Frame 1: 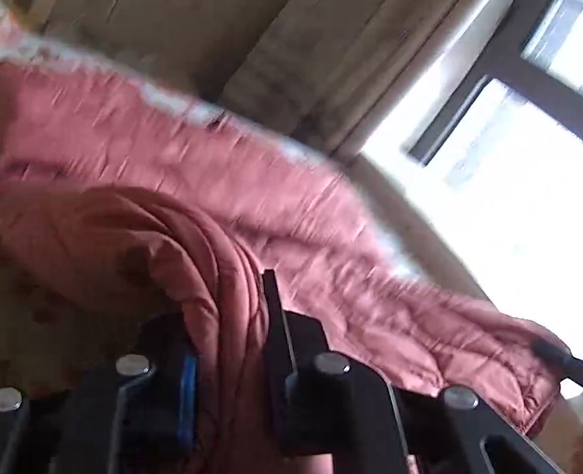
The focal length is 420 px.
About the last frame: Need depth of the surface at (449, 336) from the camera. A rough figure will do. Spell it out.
Two hundred twenty-nine millimetres
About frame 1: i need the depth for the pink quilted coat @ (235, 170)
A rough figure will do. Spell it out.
Two hundred fifty-five millimetres
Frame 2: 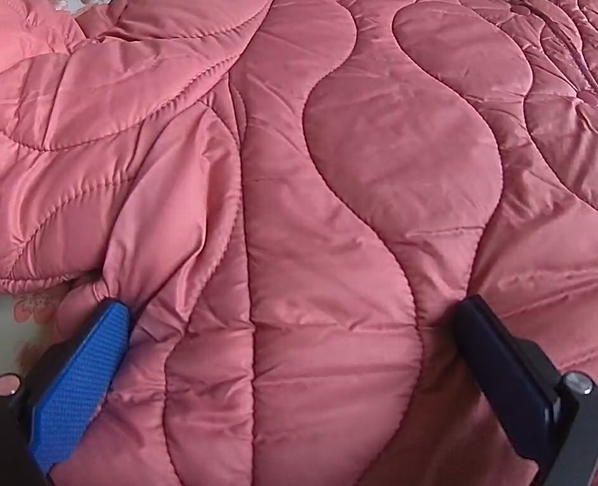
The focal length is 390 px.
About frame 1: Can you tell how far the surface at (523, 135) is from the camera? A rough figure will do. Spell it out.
One thousand one hundred twenty-four millimetres
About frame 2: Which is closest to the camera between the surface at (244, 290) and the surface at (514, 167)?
The surface at (244, 290)
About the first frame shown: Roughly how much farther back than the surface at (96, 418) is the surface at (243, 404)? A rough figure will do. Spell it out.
Twenty-six millimetres
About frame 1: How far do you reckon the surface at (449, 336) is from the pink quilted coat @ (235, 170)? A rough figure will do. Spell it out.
One hundred sixty-five millimetres
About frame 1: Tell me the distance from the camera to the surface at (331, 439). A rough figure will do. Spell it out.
Seventy-three millimetres
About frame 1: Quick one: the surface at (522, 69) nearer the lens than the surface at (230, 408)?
No
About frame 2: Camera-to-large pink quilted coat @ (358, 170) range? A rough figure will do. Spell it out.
One hundred twenty-six millimetres
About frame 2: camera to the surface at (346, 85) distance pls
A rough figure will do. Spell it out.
One hundred forty-eight millimetres
